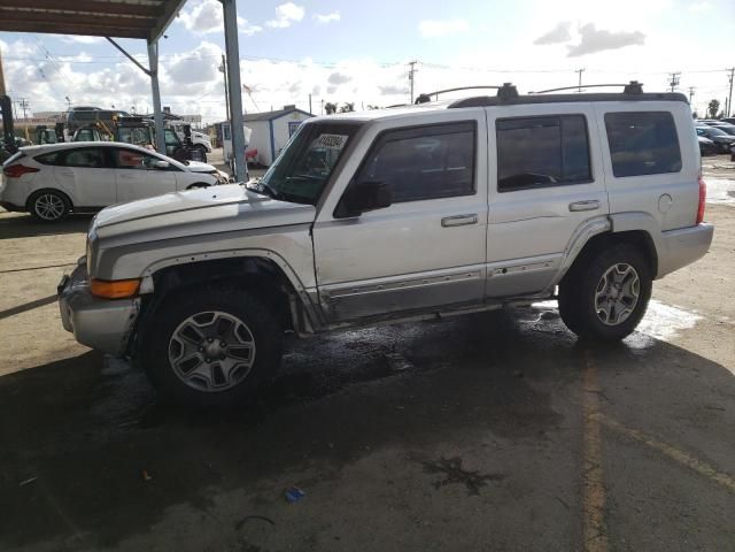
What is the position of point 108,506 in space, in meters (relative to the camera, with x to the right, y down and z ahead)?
(-1.30, 1.15, 2.92)

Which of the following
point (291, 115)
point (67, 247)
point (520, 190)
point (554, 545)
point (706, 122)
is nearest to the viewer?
point (554, 545)

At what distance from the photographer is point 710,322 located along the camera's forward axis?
217 inches

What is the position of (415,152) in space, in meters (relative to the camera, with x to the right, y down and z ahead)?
(0.33, -0.87, 4.09)

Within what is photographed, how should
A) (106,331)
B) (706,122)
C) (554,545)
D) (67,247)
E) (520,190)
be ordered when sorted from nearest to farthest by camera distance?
1. (554,545)
2. (106,331)
3. (520,190)
4. (67,247)
5. (706,122)

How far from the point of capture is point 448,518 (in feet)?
9.16

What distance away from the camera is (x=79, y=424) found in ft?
12.3

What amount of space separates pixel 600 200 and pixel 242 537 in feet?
11.6

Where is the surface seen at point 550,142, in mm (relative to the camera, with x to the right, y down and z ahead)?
(1404, -1025, 4469)

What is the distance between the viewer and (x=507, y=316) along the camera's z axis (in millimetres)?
5789

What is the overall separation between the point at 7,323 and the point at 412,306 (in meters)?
4.08

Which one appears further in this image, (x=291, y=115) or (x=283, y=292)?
(x=291, y=115)

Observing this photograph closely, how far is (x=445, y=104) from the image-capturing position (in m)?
4.43

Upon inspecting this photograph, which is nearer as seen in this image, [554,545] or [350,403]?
[554,545]

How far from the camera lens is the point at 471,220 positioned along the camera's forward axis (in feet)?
13.7

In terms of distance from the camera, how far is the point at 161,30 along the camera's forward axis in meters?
13.1

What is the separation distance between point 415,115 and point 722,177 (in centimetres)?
2099

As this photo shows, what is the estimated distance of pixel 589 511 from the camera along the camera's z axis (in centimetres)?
283

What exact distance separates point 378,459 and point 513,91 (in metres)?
2.86

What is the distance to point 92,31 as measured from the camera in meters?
14.0

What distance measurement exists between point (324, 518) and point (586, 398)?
2.14 meters

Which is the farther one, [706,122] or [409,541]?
[706,122]

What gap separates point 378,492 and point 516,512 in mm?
690
